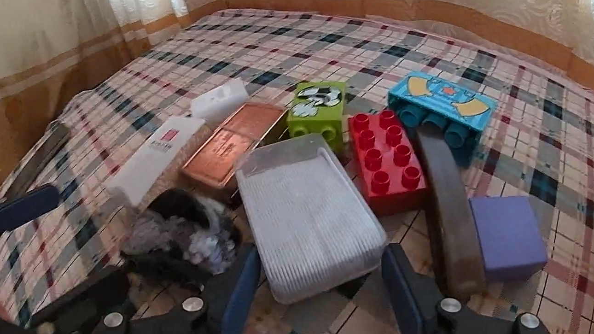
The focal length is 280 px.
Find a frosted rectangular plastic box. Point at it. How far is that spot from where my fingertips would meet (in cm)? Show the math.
Where the fingertips would meet: at (322, 254), depth: about 12.9 cm
Frosted rectangular plastic box: at (317, 234), depth: about 11.7 cm
Forward = object depth - fingertip depth = 11.7 - 12.9 = -1.2 cm
Right of the fingertips: about -0.2 cm
Down from the fingertips: about -1.2 cm
Total distance = sqrt(forward^2 + right^2 + down^2) = sqrt((-1.2)^2 + (-0.2)^2 + (-1.2)^2) = 1.7 cm
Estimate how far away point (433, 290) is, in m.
0.083
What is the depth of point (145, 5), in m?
0.518
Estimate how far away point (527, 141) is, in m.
0.167
